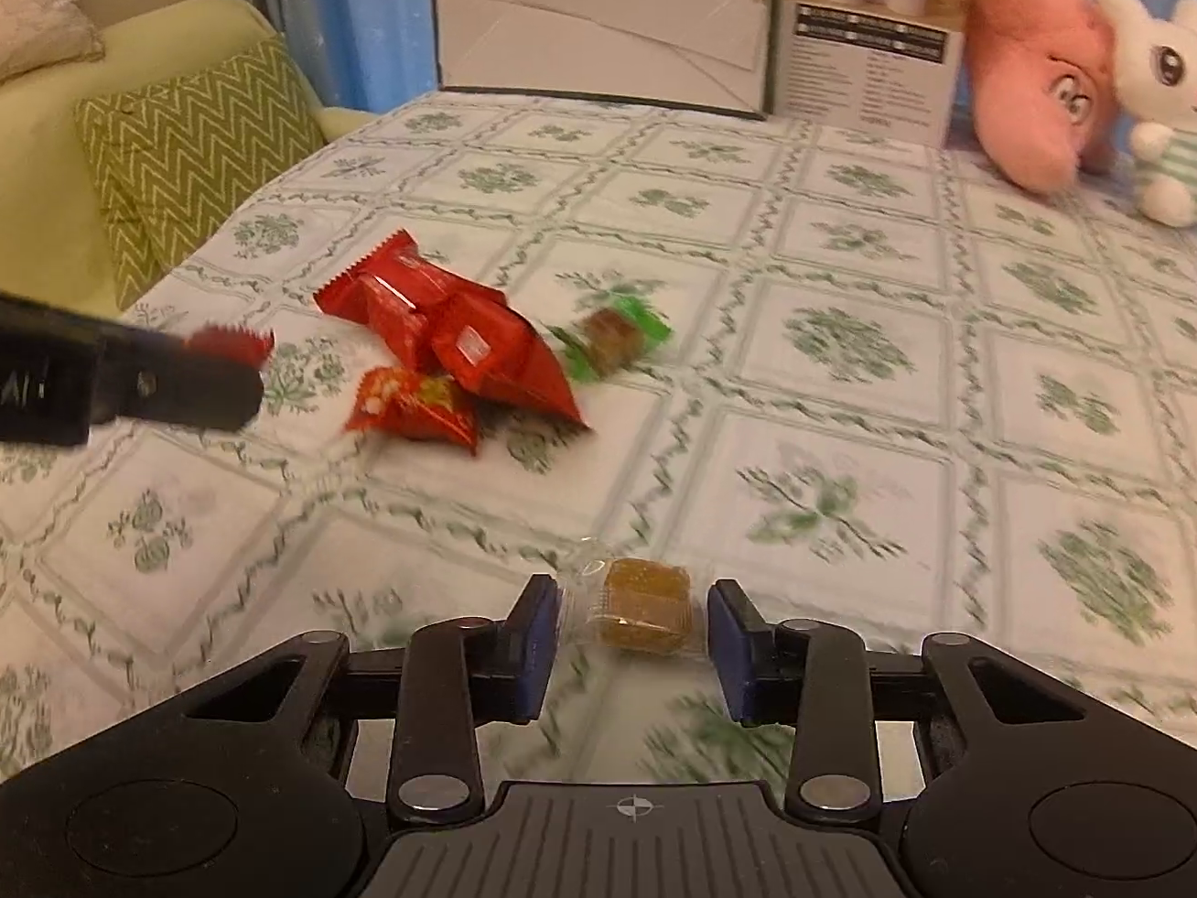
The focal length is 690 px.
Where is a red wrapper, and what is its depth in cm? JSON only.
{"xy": [404, 403], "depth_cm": 21.1}
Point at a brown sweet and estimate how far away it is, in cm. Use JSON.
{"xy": [647, 597], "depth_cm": 15.7}
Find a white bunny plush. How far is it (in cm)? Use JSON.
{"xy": [1166, 64], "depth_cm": 31.5}
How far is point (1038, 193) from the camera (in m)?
0.40
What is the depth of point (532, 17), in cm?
45.6
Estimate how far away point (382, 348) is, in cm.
26.1
